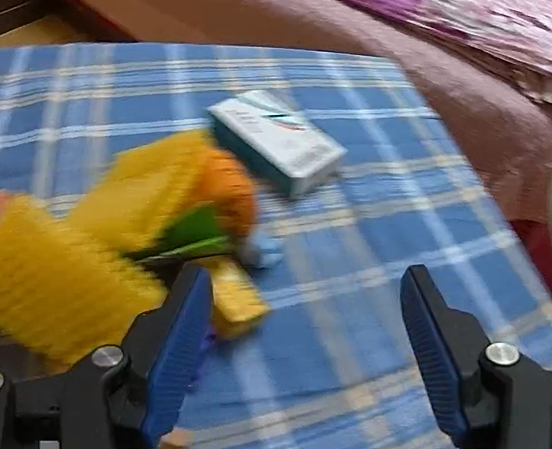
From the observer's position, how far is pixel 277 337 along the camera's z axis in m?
0.219

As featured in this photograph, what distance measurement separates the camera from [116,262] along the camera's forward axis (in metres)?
0.178

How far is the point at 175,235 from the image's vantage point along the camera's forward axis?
0.200 metres

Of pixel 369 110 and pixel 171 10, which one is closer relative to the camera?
pixel 369 110

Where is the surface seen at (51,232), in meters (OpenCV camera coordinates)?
(-0.095, 0.006, 0.165)

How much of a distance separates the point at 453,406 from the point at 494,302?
0.209 m

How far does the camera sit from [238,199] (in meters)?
0.224

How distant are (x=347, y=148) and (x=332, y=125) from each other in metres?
0.029

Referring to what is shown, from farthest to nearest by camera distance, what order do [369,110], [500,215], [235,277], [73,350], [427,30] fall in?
[427,30]
[369,110]
[500,215]
[235,277]
[73,350]

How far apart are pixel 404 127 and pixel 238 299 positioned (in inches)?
9.15

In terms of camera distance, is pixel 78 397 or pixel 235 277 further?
pixel 235 277

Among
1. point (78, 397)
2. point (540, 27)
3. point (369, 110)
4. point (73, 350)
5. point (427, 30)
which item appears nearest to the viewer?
point (78, 397)

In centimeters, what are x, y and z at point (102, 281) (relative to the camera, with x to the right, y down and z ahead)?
(-7.2, 2.5, 16.8)

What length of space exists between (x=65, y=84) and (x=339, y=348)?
294 mm

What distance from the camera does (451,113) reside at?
67.7 cm

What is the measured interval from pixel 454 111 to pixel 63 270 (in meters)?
0.677

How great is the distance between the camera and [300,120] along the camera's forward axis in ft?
1.003

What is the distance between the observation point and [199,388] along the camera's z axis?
0.195 meters

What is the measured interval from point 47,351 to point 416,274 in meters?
0.157

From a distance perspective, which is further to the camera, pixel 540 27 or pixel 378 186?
pixel 540 27

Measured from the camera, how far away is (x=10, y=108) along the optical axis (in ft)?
0.947

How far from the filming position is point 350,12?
29.24 inches

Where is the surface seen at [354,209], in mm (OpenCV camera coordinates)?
(53, -10, 285)
